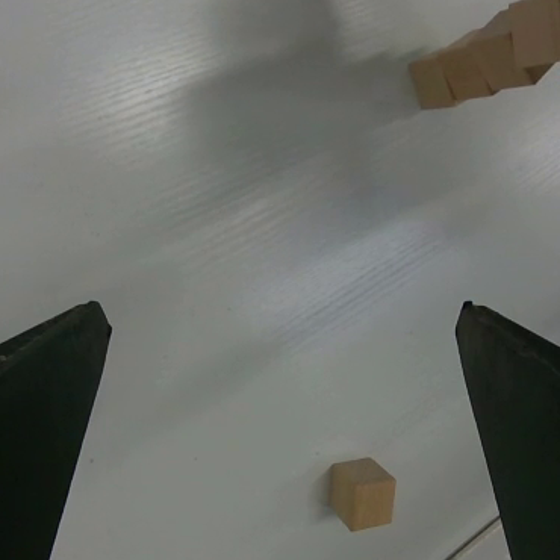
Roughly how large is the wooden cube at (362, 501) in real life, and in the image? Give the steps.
Physical size ≈ 4.1 cm
Opposite edges: (362, 459), (362, 528)
Size in pixels = 528 − 459 = 69 px
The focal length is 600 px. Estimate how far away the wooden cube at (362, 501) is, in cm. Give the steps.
Depth = focal length × physical size ÷ size in pixels = 600 × 4.1 ÷ 69 = 35.7 cm
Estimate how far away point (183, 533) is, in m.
0.336
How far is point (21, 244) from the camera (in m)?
0.279
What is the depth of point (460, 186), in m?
0.388
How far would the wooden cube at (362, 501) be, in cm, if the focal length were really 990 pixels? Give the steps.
Depth = focal length × physical size ÷ size in pixels = 990 × 4.1 ÷ 69 = 58.8 cm
